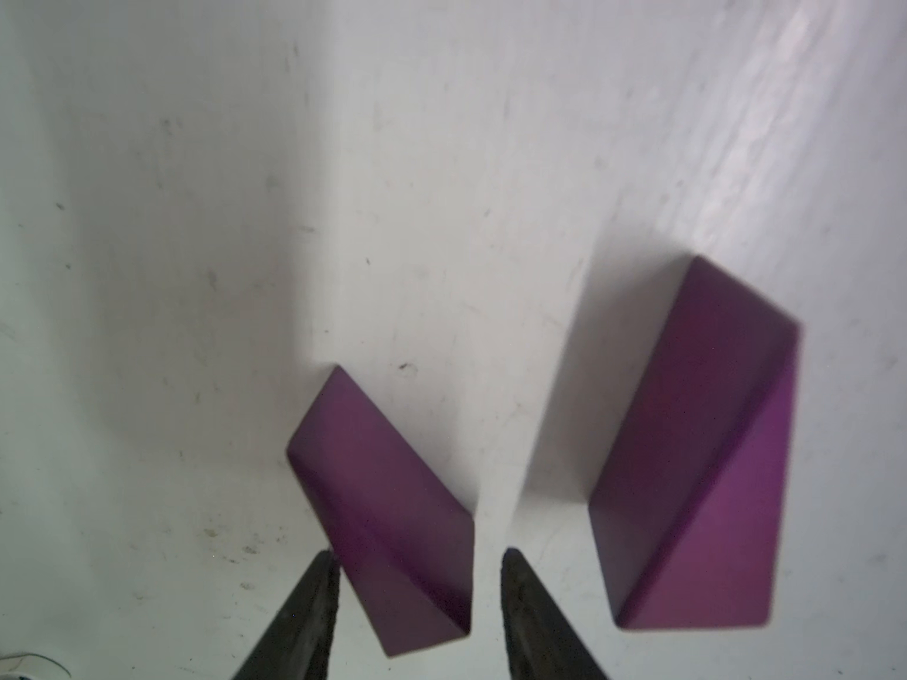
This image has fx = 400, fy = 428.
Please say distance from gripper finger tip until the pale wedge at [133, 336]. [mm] not in the image
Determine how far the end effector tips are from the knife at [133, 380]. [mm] knife not found
Give a pixel on a purple wedge, and its distance along the optical axis in mm. [388, 518], 84 mm
